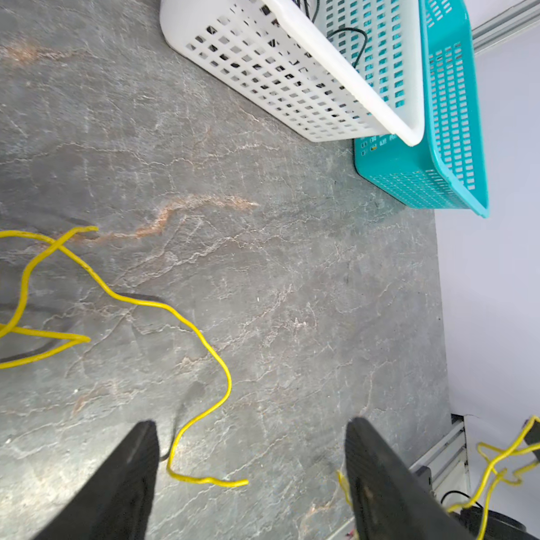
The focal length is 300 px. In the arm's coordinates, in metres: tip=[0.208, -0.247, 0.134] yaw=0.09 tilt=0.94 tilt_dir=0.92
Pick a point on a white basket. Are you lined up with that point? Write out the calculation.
White basket: at (257, 43)
Going straight down, the gripper lands at: (105, 385)
Error right in the image ≈ 0.057 m
Error up in the image ≈ 0.204 m
Image right, in the arm's axes = (cos(yaw), sin(yaw)) = (cos(0.09), sin(0.09)) = (0.996, 0.090)
Image up, in the arm's axes = (-sin(yaw), cos(yaw)) = (-0.090, 0.996)
Move = error right × image right + error up × image up = 0.057 × (0.996, 0.090) + 0.204 × (-0.090, 0.996) = (0.038, 0.208) m
Goal = tip + move = (0.208, -0.247) + (0.038, 0.208) = (0.246, -0.039) m
Length of the move = √(0.038² + 0.208²) = 0.211 m
Lined up (within 0.02 m)? 0.211 ≥ 0.02, so no
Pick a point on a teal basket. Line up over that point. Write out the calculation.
Teal basket: at (434, 175)
Going straight down, the gripper lands at: (105, 385)
Error right in the image ≈ 0.311 m
Error up in the image ≈ 0.189 m
Image right, in the arm's axes = (cos(yaw), sin(yaw)) = (cos(0.09), sin(0.09)) = (0.996, 0.090)
Image up, in the arm's axes = (-sin(yaw), cos(yaw)) = (-0.090, 0.996)
Move = error right × image right + error up × image up = 0.311 × (0.996, 0.090) + 0.189 × (-0.090, 0.996) = (0.293, 0.216) m
Goal = tip + move = (0.208, -0.247) + (0.293, 0.216) = (0.501, -0.031) m
Length of the move = √(0.293² + 0.216²) = 0.364 m
Lined up before moving (within 0.02 m)? 0.364 ≥ 0.02, so no
